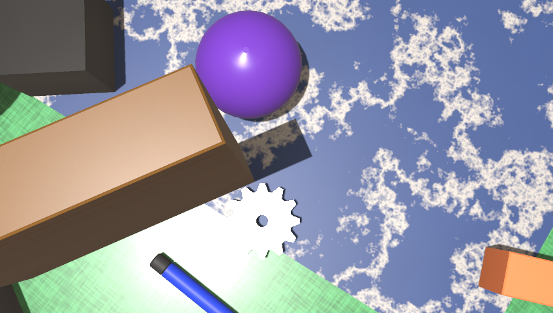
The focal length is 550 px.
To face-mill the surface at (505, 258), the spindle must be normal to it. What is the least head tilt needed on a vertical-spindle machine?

88°

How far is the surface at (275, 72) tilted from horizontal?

37°

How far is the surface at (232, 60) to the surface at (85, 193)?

17.0 cm

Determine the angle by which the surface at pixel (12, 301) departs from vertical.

0°

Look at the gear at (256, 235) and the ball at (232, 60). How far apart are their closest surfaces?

4.3 cm

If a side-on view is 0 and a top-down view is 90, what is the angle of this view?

84°

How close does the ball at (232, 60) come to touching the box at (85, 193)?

1.5 cm

